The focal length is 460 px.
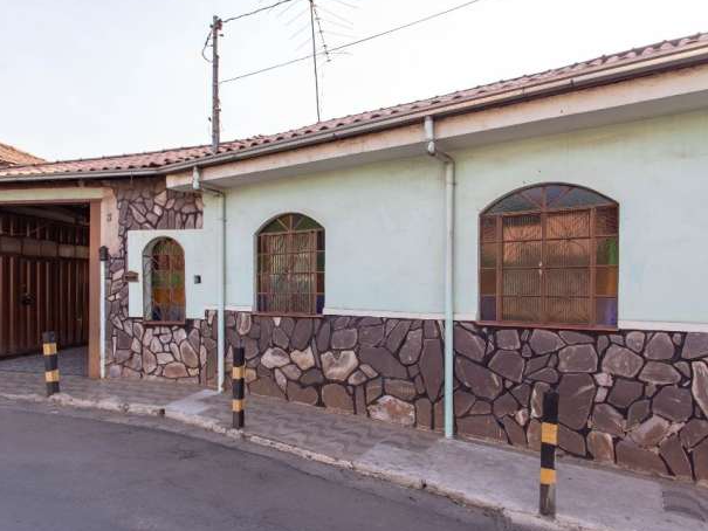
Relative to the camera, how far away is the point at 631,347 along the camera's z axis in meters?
4.46

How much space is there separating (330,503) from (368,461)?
0.86 metres

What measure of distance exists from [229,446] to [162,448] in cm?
72

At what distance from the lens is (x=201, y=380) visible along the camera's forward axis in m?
7.73

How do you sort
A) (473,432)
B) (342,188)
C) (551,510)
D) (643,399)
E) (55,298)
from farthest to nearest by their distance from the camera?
(55,298), (342,188), (473,432), (643,399), (551,510)

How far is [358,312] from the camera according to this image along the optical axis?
6.20 m

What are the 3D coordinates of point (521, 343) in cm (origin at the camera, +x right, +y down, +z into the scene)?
(180, 84, 500)

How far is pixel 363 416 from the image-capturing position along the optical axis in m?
6.10

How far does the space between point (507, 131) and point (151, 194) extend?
6.12 m

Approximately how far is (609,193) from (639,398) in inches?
78.5

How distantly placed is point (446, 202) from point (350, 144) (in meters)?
1.36

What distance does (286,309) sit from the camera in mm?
6993

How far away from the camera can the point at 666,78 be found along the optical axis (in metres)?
3.83

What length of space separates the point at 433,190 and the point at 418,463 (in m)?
3.08

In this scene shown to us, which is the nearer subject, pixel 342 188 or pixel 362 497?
pixel 362 497

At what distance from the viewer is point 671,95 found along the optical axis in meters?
3.85

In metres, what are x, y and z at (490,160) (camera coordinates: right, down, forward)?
(1.55, -1.19, 5.24)

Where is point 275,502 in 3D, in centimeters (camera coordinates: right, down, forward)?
(-65, 196, 383)

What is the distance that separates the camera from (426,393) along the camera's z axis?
5630 millimetres

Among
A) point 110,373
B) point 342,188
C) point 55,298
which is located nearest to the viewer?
point 342,188

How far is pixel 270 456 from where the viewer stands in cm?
487

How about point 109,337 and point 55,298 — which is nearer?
point 109,337

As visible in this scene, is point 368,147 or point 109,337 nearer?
point 368,147
